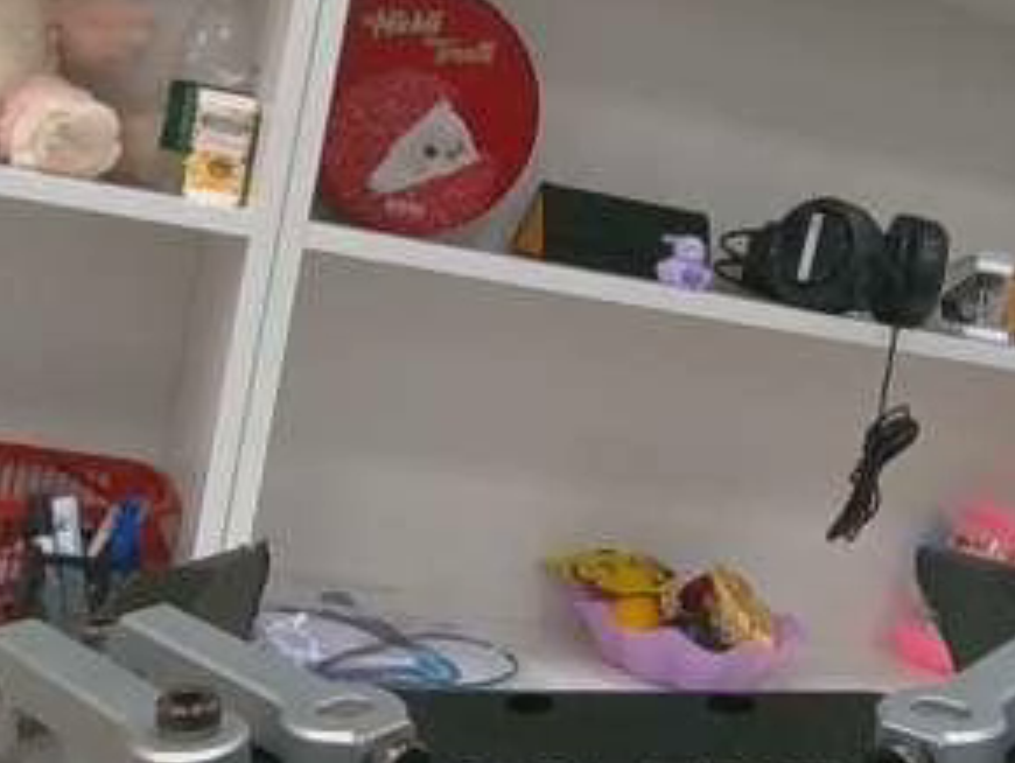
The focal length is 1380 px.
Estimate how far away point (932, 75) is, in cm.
143.2
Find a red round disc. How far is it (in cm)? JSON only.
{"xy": [432, 117], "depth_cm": 116.5}
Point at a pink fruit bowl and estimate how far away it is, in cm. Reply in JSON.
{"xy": [652, 652], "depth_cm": 117.3}
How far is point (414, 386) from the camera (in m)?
1.26
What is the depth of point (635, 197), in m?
1.33
